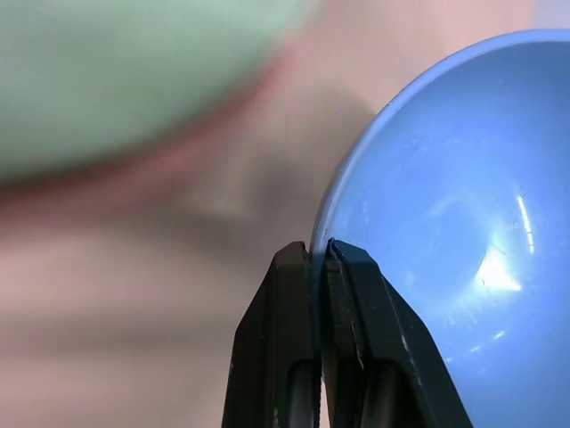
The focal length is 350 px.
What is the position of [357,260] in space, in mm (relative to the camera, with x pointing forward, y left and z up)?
(78, -17, -10)

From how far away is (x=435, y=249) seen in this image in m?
0.129

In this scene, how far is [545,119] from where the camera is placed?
119mm

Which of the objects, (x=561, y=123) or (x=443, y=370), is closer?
(x=443, y=370)

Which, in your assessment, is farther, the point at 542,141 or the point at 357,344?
the point at 542,141

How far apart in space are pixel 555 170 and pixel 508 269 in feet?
0.134

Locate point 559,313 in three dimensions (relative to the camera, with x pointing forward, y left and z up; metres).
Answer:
(0.136, -0.109, -0.039)

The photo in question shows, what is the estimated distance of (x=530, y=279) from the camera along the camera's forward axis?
138 mm

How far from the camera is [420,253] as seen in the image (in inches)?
5.04

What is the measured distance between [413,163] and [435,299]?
2.15 inches

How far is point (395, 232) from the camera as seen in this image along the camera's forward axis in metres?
0.122

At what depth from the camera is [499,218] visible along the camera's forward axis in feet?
0.440

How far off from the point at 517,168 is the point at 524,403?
90 mm

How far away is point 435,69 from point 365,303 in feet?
0.187

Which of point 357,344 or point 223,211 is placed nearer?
point 357,344

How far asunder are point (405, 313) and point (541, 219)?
0.102 meters

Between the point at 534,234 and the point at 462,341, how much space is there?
5.1cm

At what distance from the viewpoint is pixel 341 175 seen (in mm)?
85

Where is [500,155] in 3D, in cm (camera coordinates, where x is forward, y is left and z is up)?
(12.5, -7.9, 2.1)

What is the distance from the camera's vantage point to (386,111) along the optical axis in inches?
3.30

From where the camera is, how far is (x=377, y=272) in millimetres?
75
